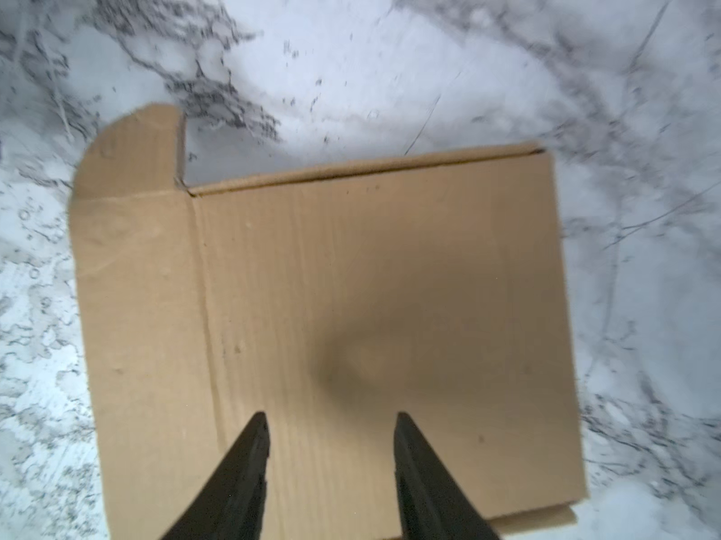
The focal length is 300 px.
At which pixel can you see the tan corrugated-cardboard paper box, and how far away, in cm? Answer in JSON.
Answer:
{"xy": [335, 281], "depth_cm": 12.6}

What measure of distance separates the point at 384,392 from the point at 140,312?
0.341 feet

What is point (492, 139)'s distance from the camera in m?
0.194

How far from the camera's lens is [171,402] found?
0.117 meters

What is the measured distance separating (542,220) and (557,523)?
0.126m

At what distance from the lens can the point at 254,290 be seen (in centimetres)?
12.1

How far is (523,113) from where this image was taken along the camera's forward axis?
0.644 feet

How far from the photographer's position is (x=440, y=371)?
0.440ft

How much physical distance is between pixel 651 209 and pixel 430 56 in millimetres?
168

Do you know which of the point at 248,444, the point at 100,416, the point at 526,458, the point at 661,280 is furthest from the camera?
the point at 661,280

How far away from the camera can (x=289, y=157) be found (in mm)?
176

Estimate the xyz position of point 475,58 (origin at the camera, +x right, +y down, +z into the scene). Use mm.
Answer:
(70, -123, 192)

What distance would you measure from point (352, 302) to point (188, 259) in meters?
0.068

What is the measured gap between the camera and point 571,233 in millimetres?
201

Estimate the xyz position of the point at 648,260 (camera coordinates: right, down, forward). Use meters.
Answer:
(0.181, -0.006, 0.208)

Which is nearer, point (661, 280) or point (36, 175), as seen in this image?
point (36, 175)

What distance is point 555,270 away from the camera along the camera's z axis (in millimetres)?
141

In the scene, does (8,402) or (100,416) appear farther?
(8,402)
